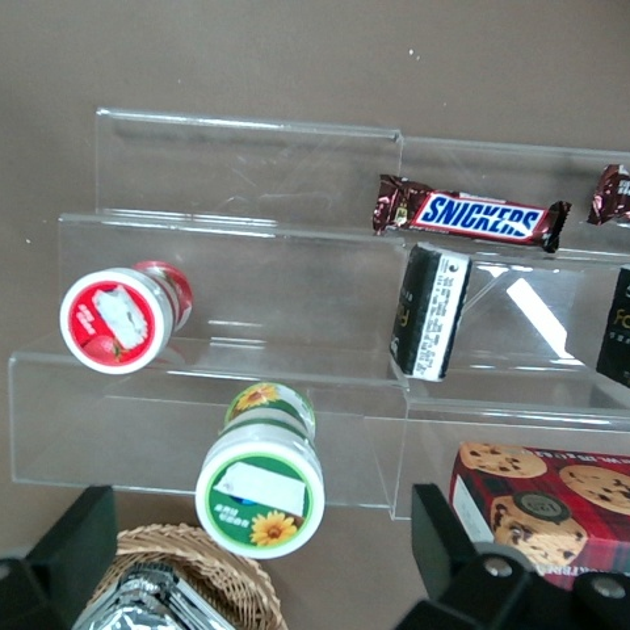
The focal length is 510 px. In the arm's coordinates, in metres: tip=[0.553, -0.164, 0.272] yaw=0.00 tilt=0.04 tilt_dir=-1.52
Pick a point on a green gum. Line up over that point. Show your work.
Green gum: pixel (260, 490)
Where the gripper would land: (286, 327)
Error right in the picture ≈ -0.006 m
Error up in the picture ≈ -0.027 m
Picture right, in the arm's axes = (cos(yaw), sin(yaw)) = (cos(0.00), sin(0.00)) = (1.000, 0.000)
Picture up, in the arm's axes = (-sin(yaw), cos(yaw)) = (0.000, 1.000)
Move = error right × picture right + error up × picture up = -0.006 × (1.000, 0.000) + (-0.027) × (0.000, 1.000) = (-0.006, -0.027) m
Target = tip + move = (0.553, -0.164) + (-0.006, -0.027) = (0.547, -0.191) m
Distance to move = √((-0.006)² + (-0.027)²) = 0.028 m
Lined up before the move (within 0.02 m)? 0.028 ≥ 0.02, so no
